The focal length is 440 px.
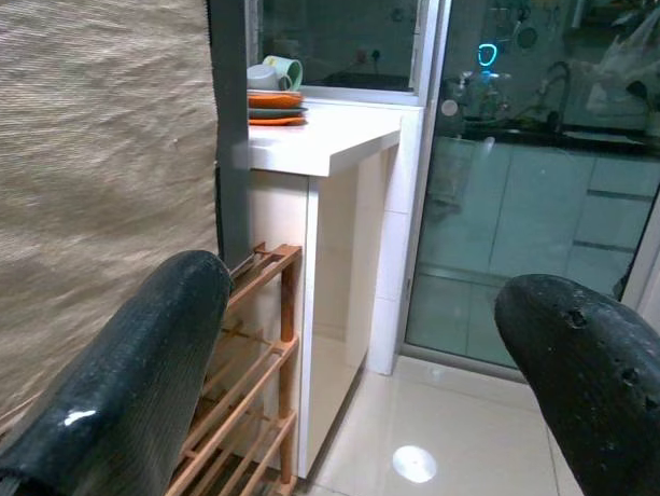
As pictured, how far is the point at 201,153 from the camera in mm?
444

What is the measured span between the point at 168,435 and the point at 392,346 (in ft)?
3.961

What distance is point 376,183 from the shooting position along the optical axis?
99.2 cm

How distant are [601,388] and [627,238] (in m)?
1.284

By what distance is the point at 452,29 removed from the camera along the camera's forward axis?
105.2cm

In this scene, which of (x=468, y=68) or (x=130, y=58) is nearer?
(x=130, y=58)

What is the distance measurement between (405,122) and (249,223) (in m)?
0.595

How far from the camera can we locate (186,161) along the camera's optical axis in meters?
0.423

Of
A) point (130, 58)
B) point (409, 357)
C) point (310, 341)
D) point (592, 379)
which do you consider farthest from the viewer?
point (409, 357)

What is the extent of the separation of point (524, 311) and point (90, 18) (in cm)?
35.1

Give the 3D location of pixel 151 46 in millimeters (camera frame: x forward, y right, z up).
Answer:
(360, -151, 169)

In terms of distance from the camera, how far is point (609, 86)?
3.372ft

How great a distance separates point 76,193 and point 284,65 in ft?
2.636

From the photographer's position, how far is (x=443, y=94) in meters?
1.108

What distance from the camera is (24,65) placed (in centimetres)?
27.0

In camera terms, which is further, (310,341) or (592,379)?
(310,341)

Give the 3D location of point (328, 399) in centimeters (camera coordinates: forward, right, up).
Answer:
(96.1, -0.5, -33.7)

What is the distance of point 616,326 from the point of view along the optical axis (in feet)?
0.224

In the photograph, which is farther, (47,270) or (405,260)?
(405,260)

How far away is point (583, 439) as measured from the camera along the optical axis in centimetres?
7.4

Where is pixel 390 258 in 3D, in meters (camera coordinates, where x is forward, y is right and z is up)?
(1.142, 0.156, -0.027)

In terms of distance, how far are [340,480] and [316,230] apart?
2.042 ft

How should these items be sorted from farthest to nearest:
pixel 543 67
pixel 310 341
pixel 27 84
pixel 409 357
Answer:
1. pixel 409 357
2. pixel 543 67
3. pixel 310 341
4. pixel 27 84
